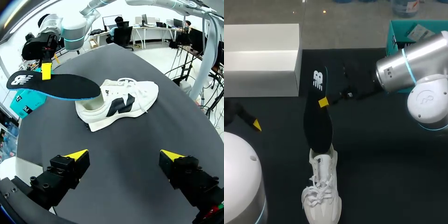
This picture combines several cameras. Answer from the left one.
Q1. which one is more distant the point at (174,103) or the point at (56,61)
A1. point at (56,61)

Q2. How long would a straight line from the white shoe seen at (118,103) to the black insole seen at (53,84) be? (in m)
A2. 0.181

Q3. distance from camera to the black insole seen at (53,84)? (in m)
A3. 0.187

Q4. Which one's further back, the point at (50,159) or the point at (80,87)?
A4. point at (50,159)

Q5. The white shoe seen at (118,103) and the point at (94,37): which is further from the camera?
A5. point at (94,37)

